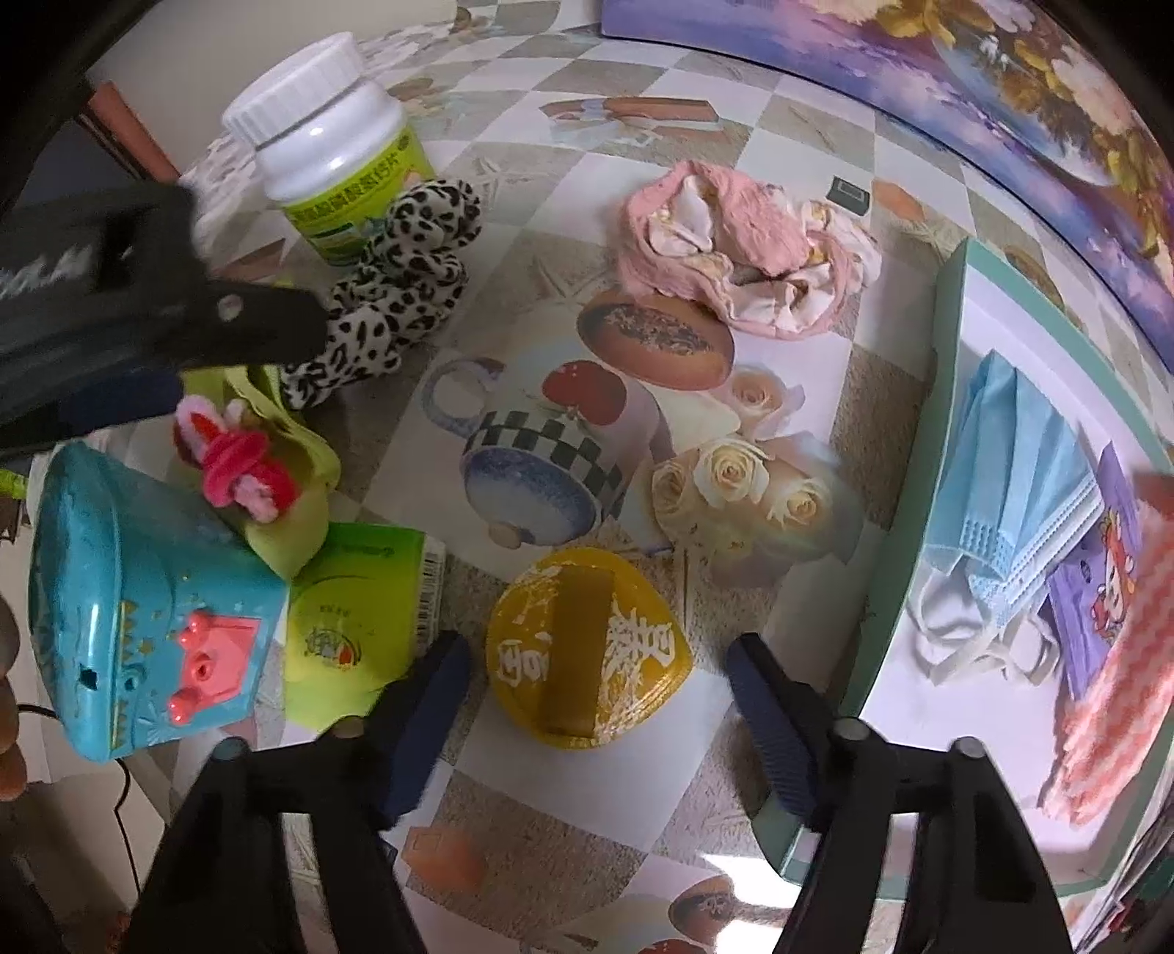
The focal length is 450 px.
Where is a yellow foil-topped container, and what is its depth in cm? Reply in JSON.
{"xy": [646, 660], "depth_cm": 10.4}
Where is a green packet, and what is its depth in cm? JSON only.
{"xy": [365, 604], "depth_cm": 10.6}
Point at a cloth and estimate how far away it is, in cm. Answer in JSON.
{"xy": [776, 266], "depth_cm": 10.8}
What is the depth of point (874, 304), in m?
0.13
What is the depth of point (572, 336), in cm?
13.9
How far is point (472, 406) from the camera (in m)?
0.14
